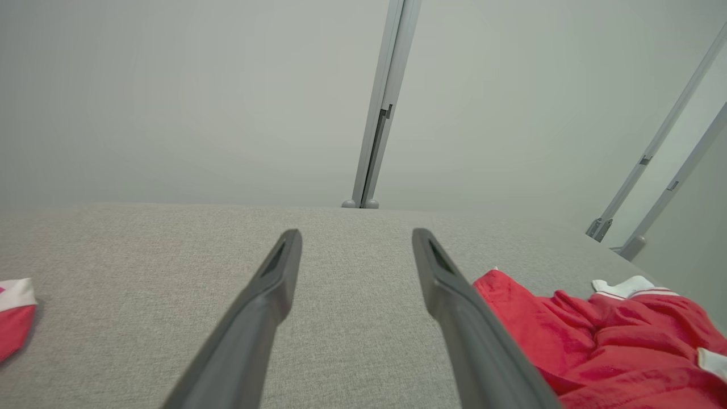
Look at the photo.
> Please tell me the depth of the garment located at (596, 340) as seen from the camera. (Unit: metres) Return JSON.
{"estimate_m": 0.252}
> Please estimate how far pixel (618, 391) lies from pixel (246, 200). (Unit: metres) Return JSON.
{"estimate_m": 0.721}
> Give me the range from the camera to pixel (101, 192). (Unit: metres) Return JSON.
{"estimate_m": 0.597}
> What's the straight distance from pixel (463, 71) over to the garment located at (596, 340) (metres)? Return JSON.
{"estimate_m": 0.640}
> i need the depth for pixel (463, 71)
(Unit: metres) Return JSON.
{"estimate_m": 0.683}
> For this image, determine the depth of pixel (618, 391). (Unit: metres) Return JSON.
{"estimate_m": 0.180}
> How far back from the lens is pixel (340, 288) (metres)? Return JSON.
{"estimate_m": 0.292}
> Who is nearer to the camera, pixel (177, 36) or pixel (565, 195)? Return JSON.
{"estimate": "pixel (177, 36)"}
